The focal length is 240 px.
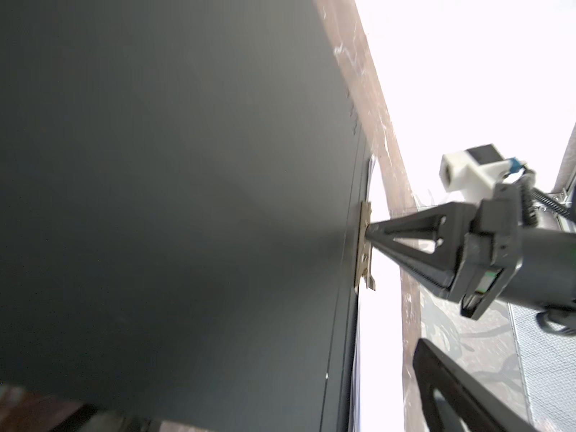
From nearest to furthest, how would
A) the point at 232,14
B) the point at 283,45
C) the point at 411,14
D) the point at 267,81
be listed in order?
the point at 232,14, the point at 267,81, the point at 283,45, the point at 411,14

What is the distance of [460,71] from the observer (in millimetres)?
475

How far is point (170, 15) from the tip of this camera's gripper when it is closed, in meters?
0.132

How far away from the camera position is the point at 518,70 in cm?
45.2

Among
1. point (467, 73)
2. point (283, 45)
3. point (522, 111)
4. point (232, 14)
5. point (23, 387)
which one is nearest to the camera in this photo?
point (23, 387)

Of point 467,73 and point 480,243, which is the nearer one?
point 480,243

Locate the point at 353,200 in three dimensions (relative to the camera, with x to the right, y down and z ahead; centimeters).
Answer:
(7.4, -1.6, 27.4)

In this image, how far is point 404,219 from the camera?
0.704 ft

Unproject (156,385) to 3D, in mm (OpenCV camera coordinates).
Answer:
(-45, 54, 84)

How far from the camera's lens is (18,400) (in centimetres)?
6.5

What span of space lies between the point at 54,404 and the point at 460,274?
208 mm

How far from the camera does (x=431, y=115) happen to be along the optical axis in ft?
1.854

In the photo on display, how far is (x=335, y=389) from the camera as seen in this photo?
0.195m

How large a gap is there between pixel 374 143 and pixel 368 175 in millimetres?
101

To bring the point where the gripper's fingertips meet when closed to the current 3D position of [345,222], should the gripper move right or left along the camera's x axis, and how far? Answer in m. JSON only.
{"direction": "right", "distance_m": 0.057}

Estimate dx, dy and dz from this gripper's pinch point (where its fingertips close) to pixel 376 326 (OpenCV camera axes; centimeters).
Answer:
(10.5, 7.4, 19.6)

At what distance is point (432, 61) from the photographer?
0.468 m

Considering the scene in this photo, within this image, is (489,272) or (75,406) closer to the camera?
(75,406)

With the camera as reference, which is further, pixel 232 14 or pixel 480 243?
pixel 480 243

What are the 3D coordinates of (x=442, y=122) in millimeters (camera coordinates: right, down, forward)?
(374, -210, 574)

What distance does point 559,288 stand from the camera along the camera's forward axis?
150 millimetres

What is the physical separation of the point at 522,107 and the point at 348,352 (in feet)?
2.062

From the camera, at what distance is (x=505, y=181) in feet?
0.734

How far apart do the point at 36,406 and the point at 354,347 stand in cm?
22.5

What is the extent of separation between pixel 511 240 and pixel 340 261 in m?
0.123

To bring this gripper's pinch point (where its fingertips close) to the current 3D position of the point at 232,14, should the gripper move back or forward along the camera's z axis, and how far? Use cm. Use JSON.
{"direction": "forward", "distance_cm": 3.0}

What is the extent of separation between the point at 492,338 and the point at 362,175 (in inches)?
25.65
